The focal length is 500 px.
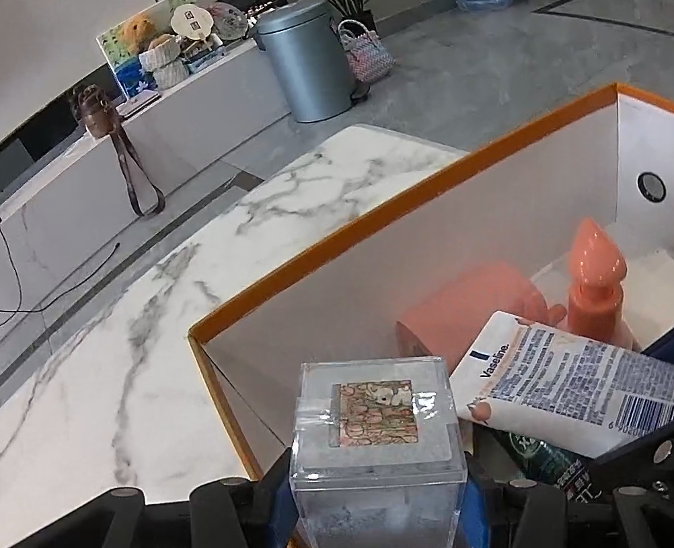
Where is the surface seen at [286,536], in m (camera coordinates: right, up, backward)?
(-0.013, -0.060, -0.104)

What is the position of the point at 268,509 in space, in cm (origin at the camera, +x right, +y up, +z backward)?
(-1.6, -5.0, -9.9)

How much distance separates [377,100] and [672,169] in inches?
59.01

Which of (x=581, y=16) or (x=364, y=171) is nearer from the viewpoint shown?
(x=364, y=171)

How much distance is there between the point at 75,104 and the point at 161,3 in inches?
18.68

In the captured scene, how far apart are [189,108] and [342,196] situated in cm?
130.9

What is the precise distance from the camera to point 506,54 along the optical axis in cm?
167.9

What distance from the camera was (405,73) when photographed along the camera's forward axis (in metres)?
1.782

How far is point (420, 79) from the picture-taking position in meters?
1.697

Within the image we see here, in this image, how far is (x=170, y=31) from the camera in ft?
5.245

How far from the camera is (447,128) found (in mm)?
1369

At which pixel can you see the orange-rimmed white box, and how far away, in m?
(415, 190), 0.243 m

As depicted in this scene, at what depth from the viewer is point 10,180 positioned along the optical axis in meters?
1.523

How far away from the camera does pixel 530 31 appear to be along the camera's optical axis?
5.986ft

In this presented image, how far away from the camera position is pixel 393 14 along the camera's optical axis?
2.208 m

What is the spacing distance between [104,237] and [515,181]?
1570mm

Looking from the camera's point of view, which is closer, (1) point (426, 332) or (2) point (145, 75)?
(1) point (426, 332)

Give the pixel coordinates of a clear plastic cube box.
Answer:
(375, 431)

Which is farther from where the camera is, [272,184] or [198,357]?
[272,184]
